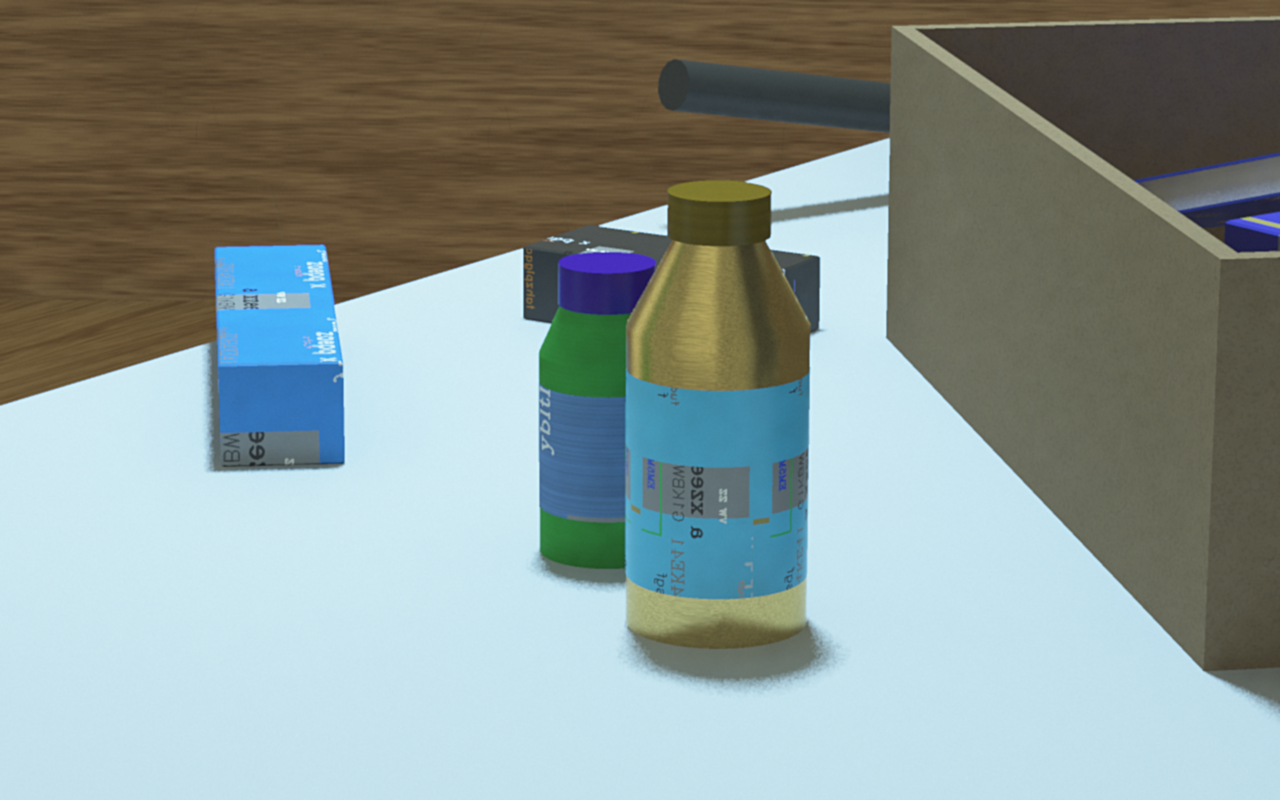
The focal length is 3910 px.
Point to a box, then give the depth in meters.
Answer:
[278,358], 1.313 meters

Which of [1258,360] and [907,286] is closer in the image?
[1258,360]

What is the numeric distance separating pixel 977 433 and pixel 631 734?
0.33 metres

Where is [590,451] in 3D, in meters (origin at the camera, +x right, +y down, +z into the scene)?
(-0.015, 0.016, 1.196)

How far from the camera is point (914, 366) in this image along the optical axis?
1448 mm

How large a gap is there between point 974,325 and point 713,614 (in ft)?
0.86

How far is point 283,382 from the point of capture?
1.31 m

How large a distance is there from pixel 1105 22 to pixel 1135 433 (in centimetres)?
34.0

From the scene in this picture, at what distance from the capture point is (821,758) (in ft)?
3.42

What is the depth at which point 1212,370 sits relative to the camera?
43.00 inches

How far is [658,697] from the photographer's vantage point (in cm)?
108.9

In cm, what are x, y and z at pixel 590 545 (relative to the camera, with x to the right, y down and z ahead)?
(-1.5, 4.5, 120.3)

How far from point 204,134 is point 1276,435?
13.238 ft

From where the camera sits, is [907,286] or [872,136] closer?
[907,286]

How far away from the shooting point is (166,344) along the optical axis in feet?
16.01

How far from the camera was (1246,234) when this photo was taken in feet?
4.07

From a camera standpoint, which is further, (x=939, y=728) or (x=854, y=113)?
(x=854, y=113)

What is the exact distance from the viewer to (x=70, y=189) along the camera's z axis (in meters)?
5.07
